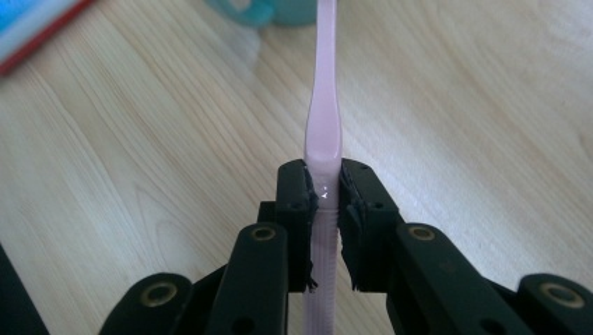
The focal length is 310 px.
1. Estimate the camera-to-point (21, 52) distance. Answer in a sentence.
Relative to the camera, point (21, 52) sits at a depth of 22.2cm.
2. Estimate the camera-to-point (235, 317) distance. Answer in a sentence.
Relative to the camera, point (235, 317) sits at a depth of 4.8cm.
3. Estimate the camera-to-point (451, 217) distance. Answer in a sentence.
Relative to the camera, point (451, 217) sits at a depth of 18.1cm.
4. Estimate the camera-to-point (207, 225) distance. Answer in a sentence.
Relative to the camera, point (207, 225) sits at a depth of 19.6cm.
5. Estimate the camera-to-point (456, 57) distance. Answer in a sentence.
Relative to the camera, point (456, 57) sits at a depth of 19.6cm.
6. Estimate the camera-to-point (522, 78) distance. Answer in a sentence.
Relative to the camera, point (522, 78) sits at a depth of 18.9cm.
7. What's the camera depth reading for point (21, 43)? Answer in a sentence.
Measured from the camera, point (21, 43) is 21.7cm away.
